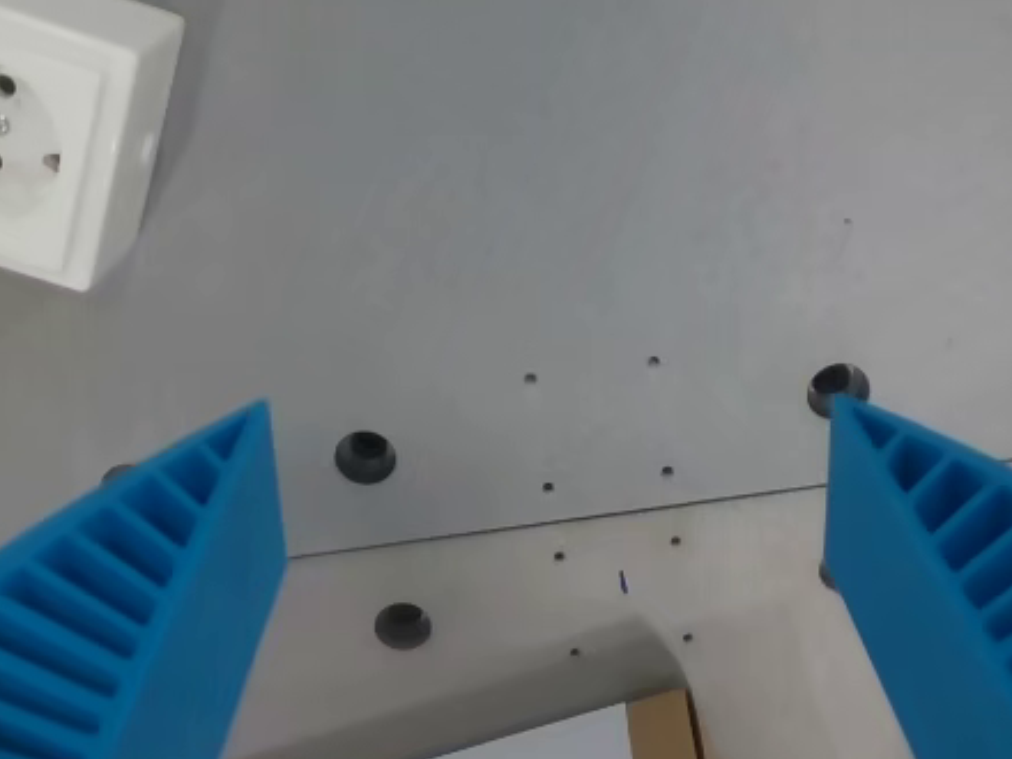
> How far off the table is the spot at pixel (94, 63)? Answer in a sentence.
It's 1.9 inches up.
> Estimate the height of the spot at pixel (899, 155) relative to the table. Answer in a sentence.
Its height is 0.0 inches.
